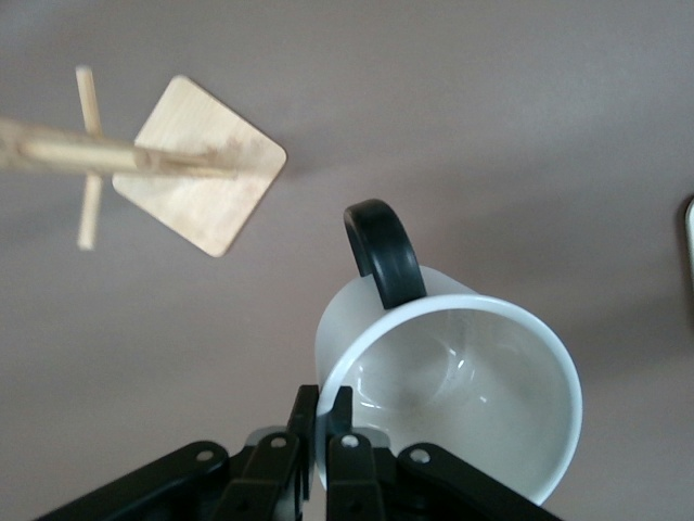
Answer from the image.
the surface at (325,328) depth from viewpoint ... 7.6 in.
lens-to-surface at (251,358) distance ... 22.2 in.
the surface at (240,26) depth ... 19.2 in.
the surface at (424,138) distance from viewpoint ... 20.2 in.
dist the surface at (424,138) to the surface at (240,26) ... 10.0 in.
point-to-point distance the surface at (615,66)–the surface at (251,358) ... 22.9 in.
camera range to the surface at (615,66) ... 19.6 in.
